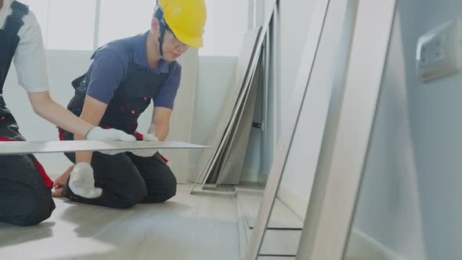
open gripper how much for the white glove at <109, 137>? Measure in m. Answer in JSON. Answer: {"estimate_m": 0.10}
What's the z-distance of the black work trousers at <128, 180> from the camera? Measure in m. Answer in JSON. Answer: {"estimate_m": 2.50}
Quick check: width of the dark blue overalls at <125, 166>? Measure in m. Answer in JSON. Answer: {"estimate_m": 0.45}
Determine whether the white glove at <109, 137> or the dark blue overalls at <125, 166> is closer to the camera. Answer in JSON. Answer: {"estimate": "white glove"}
